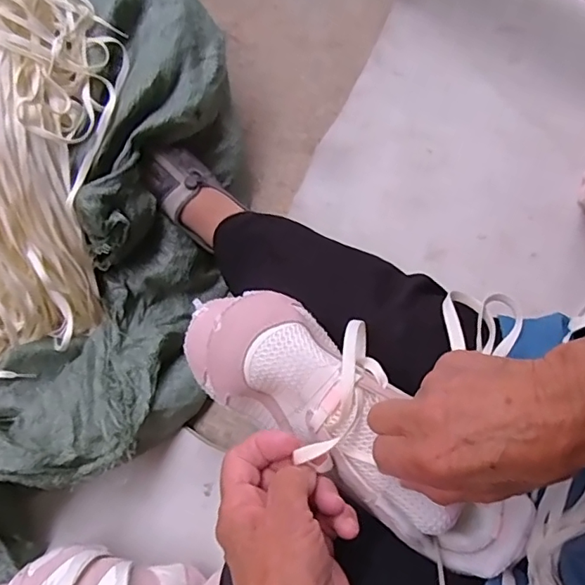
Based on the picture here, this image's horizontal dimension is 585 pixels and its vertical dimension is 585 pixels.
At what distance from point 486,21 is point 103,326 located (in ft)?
2.56

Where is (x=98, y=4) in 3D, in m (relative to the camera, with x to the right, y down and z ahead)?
(-0.222, -0.334, 0.644)

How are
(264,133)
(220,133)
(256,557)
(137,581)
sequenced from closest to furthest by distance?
(256,557), (137,581), (220,133), (264,133)

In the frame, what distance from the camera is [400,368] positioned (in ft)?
1.21

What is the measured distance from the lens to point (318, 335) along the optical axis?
363 millimetres

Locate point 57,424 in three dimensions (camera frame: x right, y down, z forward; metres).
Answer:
(-0.257, 0.148, 0.601)

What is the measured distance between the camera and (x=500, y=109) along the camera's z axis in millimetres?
861

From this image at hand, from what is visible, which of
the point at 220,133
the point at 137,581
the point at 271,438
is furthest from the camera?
the point at 220,133

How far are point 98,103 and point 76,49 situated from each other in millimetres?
69

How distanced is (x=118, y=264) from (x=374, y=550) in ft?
1.61

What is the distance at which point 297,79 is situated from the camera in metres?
0.91

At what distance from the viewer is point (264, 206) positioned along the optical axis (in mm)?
823

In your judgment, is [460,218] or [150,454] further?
[460,218]

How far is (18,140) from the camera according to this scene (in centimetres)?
58.4

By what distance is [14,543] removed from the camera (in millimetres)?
628

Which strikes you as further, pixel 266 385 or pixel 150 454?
pixel 150 454

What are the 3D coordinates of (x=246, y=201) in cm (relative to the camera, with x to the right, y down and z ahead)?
(-6.6, -13.8, 81.7)

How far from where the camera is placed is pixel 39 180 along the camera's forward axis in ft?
1.98

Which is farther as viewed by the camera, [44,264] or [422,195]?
[422,195]

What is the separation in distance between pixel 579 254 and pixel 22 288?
2.504 ft

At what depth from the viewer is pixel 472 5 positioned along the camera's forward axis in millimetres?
870

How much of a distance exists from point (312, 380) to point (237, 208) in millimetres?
420

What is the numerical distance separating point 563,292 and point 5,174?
735 millimetres
